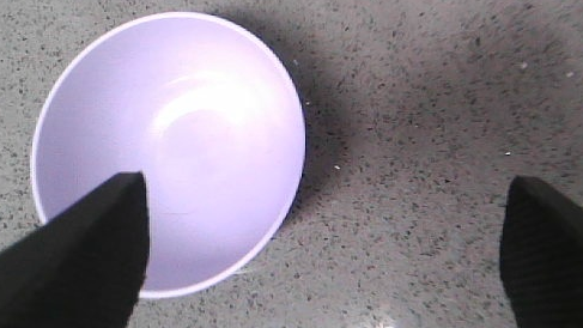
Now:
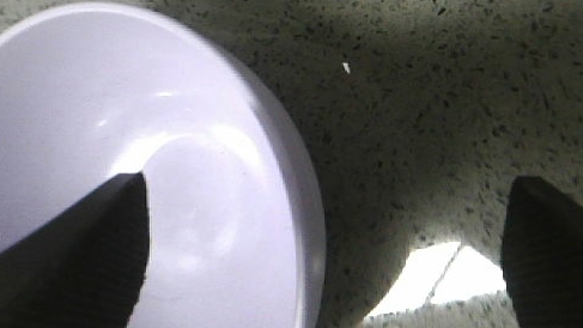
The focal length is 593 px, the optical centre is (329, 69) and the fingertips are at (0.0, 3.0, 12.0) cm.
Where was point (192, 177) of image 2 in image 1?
[202, 132]
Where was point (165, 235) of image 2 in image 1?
[183, 170]
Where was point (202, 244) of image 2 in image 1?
[209, 173]
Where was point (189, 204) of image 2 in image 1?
[201, 147]
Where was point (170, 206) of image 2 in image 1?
[186, 151]
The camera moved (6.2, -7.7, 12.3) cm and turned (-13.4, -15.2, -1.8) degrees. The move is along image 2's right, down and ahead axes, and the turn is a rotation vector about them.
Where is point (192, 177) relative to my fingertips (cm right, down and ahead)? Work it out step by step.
Match in image 1: (202, 132)
Lens distortion: small
With the camera's turn undone = (202, 132) rotated by (13.4, 15.2, 1.8) degrees = (362, -9)
Shift in y = -9 - 177 = -186 px
Pixels from centre = -9 - 69 = -78 px
Depth = (focal length * move down - pixels from centre * move ahead) / shift = (593 * (-7.7) - (-78) * 12.3) / (-186) = (-4566.1 - (-959.4)) / (-186) = -3606.7 / (-186) = 19.4 cm
Right of the camera = (x - centre x) * depth / focal length = (192 - 329) * 19.4 / 593 = -4.5 cm
Down from the camera = (y - centre y) * depth / focal length = (177 - 69) * 19.4 / 593 = 3.5 cm
From the fingertips = (right, down, depth) - fingertips = (-4.5, 3.5, 19.4) - (0.0, 3.0, 12.0) = (-4.5, 0.5, 7.4) cm
Would the fingertips close on that exact spot? no
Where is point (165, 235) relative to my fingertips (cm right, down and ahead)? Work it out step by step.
Match in image 1: (183, 170)
Lens distortion: small
With the camera's turn undone = (183, 170) rotated by (13.4, 15.2, 1.8) degrees = (344, 27)
Shift in y = 27 - 235 = -208 px
Pixels from centre = 27 - 69 = -42 px
Depth = (focal length * move down - pixels from centre * move ahead) / shift = (593 * (-7.7) - (-42) * 12.3) / (-208) = (-4566.1 - (-516.6)) / (-208) = -4049.5 / (-208) = 19.5 cm
Right of the camera = (x - centre x) * depth / focal length = (165 - 329) * 19.5 / 593 = -5.4 cm
Down from the camera = (y - centre y) * depth / focal length = (235 - 69) * 19.5 / 593 = 5.5 cm
From the fingertips = (right, down, depth) - fingertips = (-5.4, 5.5, 19.5) - (0.0, 3.0, 12.0) = (-5.4, 2.5, 7.5) cm
Would the fingertips close on that exact spot? no
